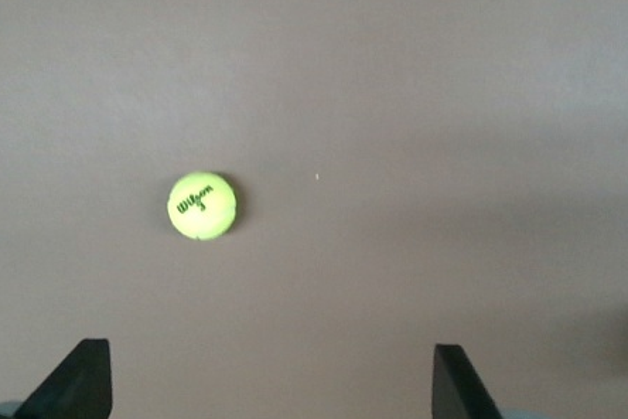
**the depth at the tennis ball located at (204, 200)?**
It's 543 mm away.

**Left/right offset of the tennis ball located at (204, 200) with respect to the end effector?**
Estimate: 92 mm to the left.

